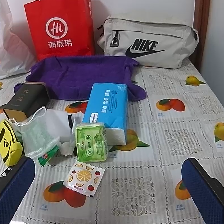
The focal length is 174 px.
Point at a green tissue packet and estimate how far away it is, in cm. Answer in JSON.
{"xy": [91, 142], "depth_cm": 31.6}
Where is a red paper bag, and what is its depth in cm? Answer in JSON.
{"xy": [59, 27], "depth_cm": 56.0}
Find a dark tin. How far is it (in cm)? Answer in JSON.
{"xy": [26, 100], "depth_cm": 40.3}
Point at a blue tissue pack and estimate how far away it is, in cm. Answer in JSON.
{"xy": [107, 106], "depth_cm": 37.4}
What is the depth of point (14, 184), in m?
0.078
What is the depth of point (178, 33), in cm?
55.1
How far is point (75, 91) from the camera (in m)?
0.473
